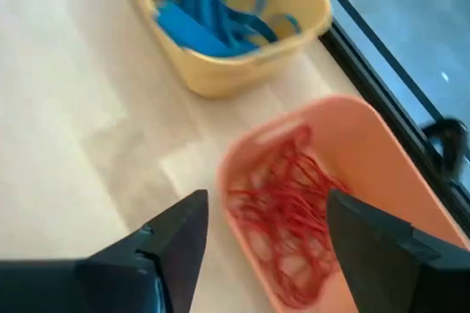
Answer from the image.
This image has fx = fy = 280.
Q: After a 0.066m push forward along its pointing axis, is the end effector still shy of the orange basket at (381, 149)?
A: yes
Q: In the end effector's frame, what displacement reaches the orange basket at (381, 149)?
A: right by 0.106m, down by 0.022m, forward by 0.125m
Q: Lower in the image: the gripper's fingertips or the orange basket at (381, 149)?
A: the gripper's fingertips
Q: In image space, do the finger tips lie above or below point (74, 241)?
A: above
